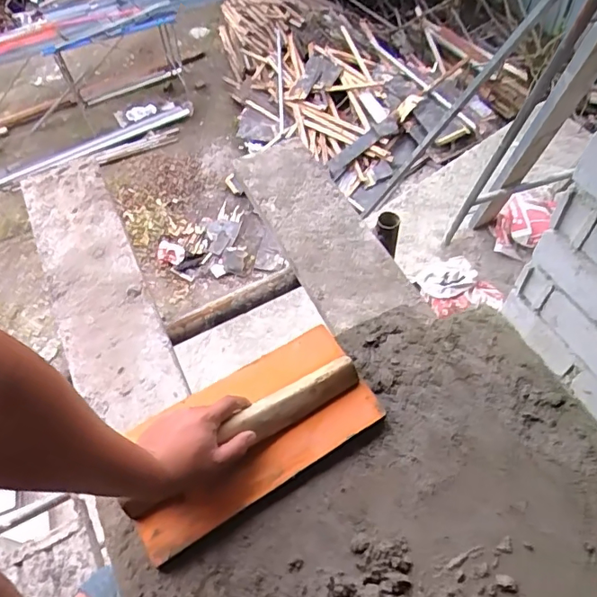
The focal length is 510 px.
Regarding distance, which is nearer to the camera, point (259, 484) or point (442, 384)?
point (259, 484)

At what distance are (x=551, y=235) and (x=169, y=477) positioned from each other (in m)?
1.816

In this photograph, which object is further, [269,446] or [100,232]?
[100,232]

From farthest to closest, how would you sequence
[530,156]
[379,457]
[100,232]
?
1. [530,156]
2. [100,232]
3. [379,457]

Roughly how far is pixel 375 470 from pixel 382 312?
9.79 inches

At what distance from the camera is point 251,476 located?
62.5cm

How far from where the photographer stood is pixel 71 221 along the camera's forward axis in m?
0.936

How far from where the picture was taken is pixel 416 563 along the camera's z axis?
583mm

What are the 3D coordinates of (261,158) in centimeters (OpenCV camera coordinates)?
(-7.4, -27.7, 101.7)

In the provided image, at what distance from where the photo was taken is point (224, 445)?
0.587 meters

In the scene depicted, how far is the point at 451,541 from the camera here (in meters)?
0.595

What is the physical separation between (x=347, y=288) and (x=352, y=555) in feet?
1.294

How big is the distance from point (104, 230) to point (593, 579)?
87.4 centimetres

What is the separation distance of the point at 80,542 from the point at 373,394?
0.775m

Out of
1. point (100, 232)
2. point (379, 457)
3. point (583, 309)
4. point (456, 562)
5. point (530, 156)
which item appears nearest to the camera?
point (456, 562)

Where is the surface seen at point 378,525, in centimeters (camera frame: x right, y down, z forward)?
(9.5, 26.9, 60.7)

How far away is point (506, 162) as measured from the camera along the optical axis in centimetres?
234.4

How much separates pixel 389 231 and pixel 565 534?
1.837 feet

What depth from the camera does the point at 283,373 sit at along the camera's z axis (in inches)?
28.70

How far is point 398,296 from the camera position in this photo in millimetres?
819

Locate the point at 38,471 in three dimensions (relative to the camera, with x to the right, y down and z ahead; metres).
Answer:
(-0.203, 0.135, 0.401)

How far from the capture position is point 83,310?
83.5 centimetres

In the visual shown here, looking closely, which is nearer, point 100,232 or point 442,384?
point 442,384
